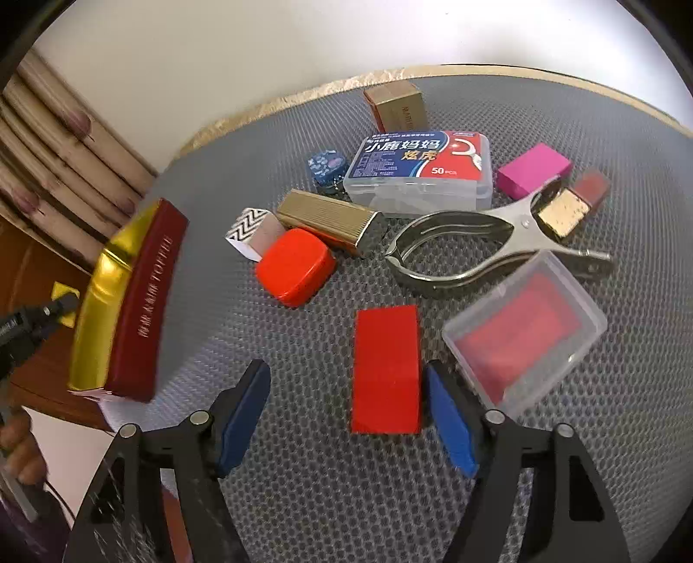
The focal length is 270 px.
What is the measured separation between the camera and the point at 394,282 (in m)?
0.14

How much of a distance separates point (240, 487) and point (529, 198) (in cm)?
22.3

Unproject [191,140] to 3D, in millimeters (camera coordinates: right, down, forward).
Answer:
(-369, -370, 486)

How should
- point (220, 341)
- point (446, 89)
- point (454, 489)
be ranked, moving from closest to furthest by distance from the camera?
point (454, 489)
point (220, 341)
point (446, 89)

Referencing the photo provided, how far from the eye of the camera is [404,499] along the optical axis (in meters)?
0.09

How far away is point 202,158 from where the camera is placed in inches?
15.20

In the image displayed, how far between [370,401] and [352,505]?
0.05 m

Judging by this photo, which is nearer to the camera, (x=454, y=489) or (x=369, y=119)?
(x=454, y=489)

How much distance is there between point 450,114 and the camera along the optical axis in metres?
0.19

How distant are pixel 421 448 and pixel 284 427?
0.226 feet

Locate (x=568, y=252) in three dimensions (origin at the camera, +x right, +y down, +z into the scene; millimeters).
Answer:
(102, -19, 89)

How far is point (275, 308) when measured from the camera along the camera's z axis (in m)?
0.16

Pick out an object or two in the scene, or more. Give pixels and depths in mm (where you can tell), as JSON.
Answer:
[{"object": "gold ribbed box", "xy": [325, 219], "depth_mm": 152}, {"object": "red rounded tin", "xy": [295, 266], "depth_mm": 148}, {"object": "pink block", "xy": [533, 169], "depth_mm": 117}, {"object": "clear case", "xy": [524, 329]}, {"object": "flat red block", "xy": [386, 368], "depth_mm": 109}, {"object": "metal punch", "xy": [526, 225], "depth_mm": 104}]

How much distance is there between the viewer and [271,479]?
0.371 ft

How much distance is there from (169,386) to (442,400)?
197mm

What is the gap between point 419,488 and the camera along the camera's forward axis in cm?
8.8

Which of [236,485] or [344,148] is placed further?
[344,148]

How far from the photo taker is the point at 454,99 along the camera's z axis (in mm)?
196
